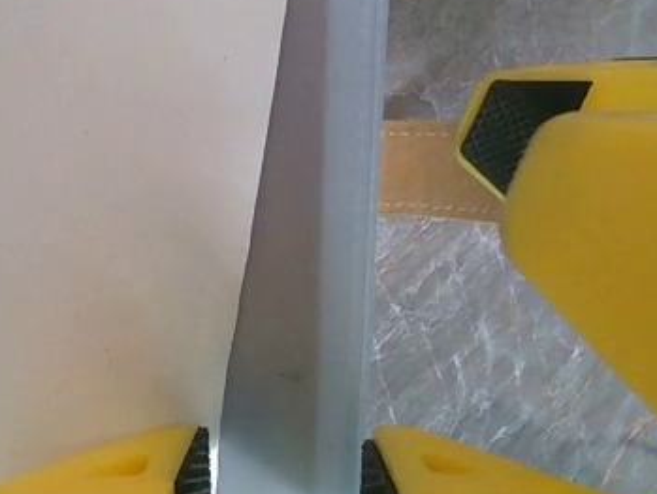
<question>checking depth order, the white leaf at pixel column 59, row 204 or the point at column 567, row 455 nearer the camera?</question>
<answer>The white leaf at pixel column 59, row 204.</answer>
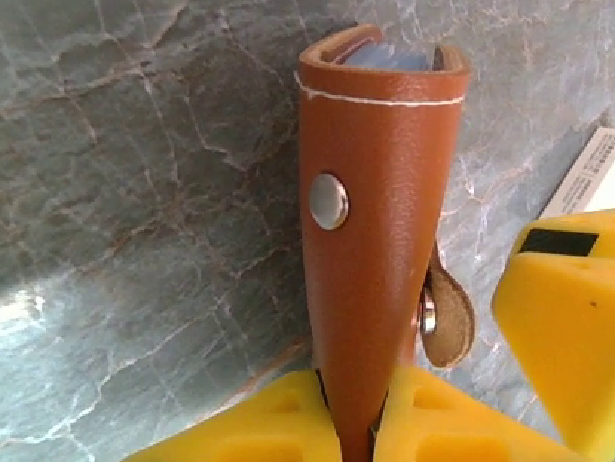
<question>checking depth order, the point at column 27, row 459 or the card holder at pixel column 378, row 217 nearer the camera?</question>
<answer>The card holder at pixel column 378, row 217.</answer>
